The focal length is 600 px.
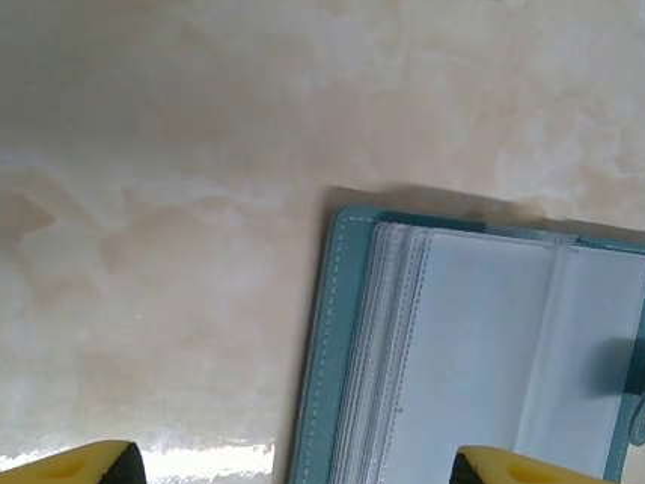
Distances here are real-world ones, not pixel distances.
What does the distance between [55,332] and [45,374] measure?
0.010 meters

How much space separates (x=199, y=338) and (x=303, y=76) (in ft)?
0.237

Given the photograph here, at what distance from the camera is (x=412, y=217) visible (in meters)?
0.173

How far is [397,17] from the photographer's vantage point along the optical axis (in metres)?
0.165

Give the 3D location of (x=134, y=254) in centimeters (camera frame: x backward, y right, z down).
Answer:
(-13.8, -4.4, 0.3)

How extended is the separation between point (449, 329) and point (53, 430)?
11.0 cm

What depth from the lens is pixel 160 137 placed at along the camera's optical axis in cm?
13.7

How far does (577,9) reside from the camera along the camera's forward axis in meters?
0.202

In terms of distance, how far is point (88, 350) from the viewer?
0.136 metres

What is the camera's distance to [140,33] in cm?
13.1

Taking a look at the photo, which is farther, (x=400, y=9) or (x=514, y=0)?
(x=514, y=0)

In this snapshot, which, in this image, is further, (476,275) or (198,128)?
(476,275)

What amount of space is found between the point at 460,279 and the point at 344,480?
0.067 metres

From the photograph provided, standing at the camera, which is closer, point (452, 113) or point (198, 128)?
point (198, 128)

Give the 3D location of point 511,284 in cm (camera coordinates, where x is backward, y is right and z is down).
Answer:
(-18.4, 5.8, 1.3)

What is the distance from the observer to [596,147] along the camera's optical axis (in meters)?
0.218

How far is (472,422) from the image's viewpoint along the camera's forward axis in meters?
0.186
